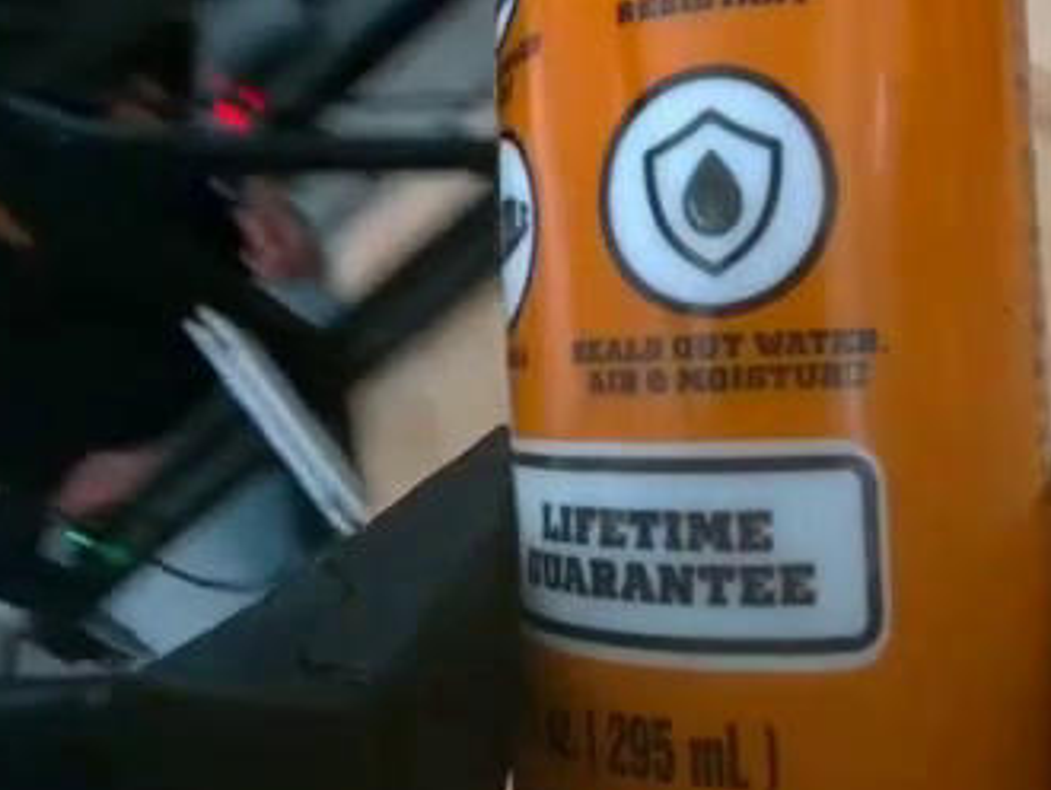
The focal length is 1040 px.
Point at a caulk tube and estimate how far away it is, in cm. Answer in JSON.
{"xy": [775, 294], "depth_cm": 7.5}
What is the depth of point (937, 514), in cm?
7.5
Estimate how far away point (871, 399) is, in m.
0.074
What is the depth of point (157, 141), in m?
0.544
